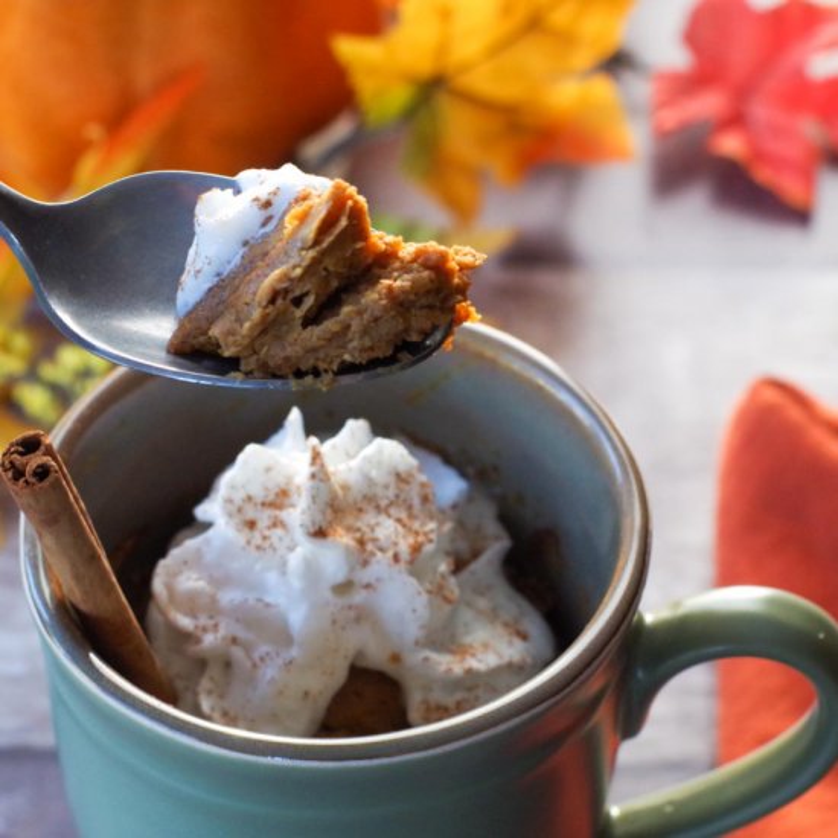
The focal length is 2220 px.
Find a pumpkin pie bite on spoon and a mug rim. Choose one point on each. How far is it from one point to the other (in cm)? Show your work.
Pumpkin pie bite on spoon: pixel (311, 281), depth ≈ 29.8 cm
Mug rim: pixel (399, 739), depth ≈ 27.9 cm
Gap in the image plane ≈ 6.0 cm
Depth gap = 29.8 − 27.9 = 1.9 cm
Total distance = √(gap in the image plane² + depth gap²) = √(6.0² + 1.9²) = 6.3 cm
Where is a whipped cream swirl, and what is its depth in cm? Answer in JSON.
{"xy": [340, 585], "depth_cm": 33.2}
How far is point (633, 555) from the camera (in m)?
0.305
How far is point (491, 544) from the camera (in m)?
0.353
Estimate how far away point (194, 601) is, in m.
0.335
